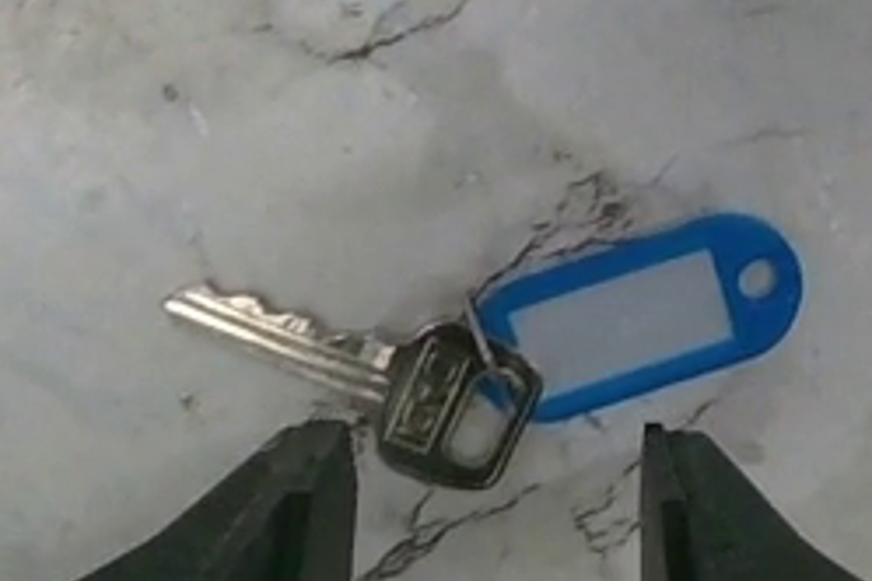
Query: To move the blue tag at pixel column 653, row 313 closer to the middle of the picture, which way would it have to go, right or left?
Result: left
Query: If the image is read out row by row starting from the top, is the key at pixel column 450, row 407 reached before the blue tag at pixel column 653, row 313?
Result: no
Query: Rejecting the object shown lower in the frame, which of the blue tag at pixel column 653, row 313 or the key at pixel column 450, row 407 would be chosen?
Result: the blue tag
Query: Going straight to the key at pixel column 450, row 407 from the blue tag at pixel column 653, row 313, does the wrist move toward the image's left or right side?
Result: left
